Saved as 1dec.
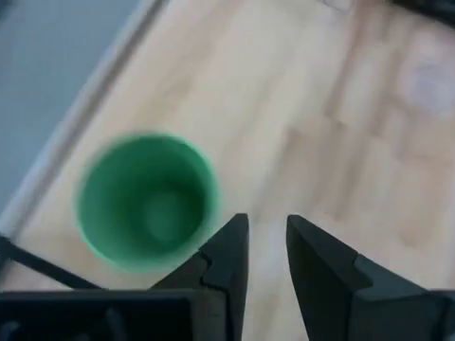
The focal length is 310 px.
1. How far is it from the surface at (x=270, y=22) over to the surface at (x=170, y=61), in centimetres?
15.1 cm
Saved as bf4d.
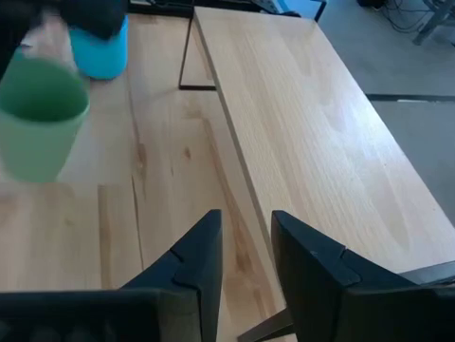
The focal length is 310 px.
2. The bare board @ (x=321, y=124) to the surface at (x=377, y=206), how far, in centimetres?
10.7 cm
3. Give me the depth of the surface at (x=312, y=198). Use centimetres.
28.1 cm
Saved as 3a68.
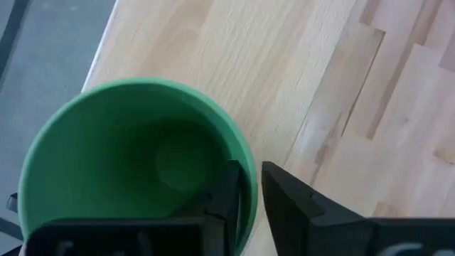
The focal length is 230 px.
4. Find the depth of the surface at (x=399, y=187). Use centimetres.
35.0 cm
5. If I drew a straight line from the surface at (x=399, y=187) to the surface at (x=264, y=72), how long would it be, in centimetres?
27.1 cm
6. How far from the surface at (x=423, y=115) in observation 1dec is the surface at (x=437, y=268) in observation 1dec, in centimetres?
25.5 cm
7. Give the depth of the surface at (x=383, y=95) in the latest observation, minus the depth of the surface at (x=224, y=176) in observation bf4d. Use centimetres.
-10.3 cm
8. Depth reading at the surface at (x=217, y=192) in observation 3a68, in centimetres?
7.3 cm
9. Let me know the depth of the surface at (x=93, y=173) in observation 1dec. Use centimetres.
20.7 cm
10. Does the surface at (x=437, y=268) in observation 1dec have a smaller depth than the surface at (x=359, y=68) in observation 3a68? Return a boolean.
false
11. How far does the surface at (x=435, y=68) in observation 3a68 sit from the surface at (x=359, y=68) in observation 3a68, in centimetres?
11.1 cm
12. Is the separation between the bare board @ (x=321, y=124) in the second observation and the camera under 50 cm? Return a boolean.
true
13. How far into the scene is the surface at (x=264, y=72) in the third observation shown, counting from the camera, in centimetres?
34.8 cm
